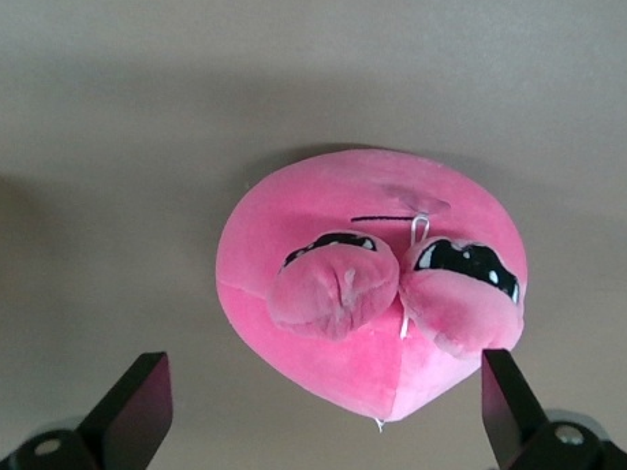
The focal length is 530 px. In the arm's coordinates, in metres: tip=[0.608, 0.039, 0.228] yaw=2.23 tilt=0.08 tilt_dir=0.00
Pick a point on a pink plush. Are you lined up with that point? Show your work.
Pink plush: at (377, 283)
Where the gripper would land: (336, 309)
Error right in the picture ≈ 0.016 m
Error up in the picture ≈ 0.007 m
Picture right, in the arm's axes = (cos(yaw), sin(yaw)) = (cos(2.23), sin(2.23)) = (-0.612, 0.790)
Picture up, in the arm's axes = (-sin(yaw), cos(yaw)) = (-0.790, -0.612)
Move = error right * picture right + error up * picture up = 0.016 * (-0.612, 0.790) + 0.007 * (-0.790, -0.612) = (-0.015, 0.008) m
New position = tip + move = (0.608, 0.039) + (-0.015, 0.008) = (0.593, 0.047) m
Distance to move = sqrt((-0.015)^2 + 0.008^2) = 0.017 m
Lined up (within 0.02 m)? 0.017 < 0.02, so yes
